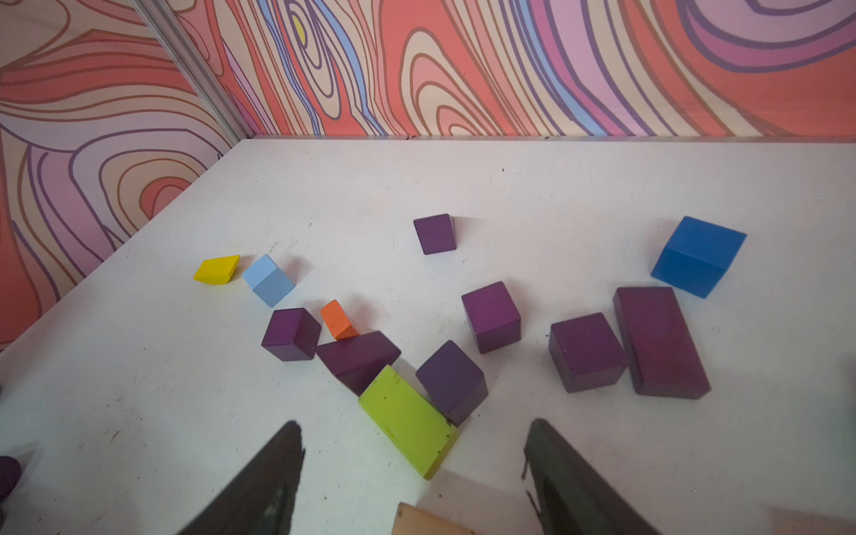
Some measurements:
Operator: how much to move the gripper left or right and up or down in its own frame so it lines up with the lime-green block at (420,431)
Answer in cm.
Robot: 0.3 cm right, 7.3 cm down.
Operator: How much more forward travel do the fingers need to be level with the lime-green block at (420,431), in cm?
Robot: About 5.6 cm.
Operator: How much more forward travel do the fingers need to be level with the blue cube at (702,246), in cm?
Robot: About 10.5 cm.
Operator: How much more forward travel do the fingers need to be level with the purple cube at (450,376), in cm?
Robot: About 6.9 cm.
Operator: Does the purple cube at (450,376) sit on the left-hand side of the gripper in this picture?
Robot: No.
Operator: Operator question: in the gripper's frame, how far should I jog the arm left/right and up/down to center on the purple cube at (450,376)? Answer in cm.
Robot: 2.0 cm right, 4.5 cm down.
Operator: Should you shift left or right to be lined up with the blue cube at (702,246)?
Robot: Right.
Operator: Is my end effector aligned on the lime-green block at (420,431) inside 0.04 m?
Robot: No.
